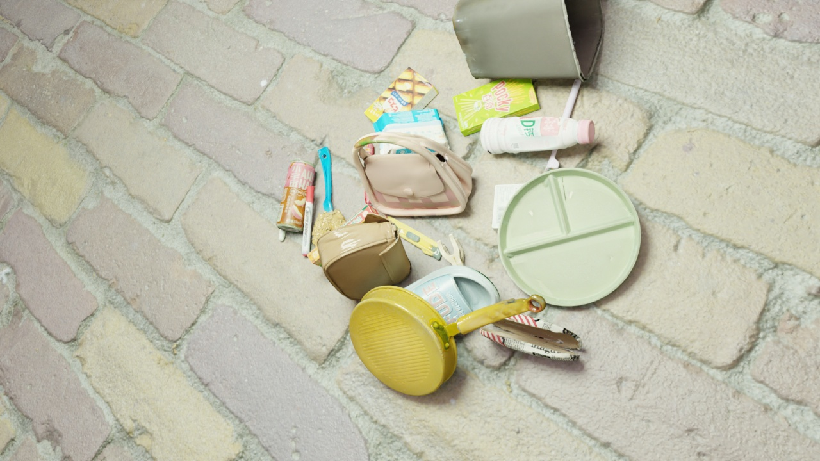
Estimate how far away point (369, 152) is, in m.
1.202
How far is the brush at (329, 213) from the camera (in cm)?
122.5
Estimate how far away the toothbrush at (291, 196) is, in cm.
127.4
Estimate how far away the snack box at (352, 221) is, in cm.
113.3
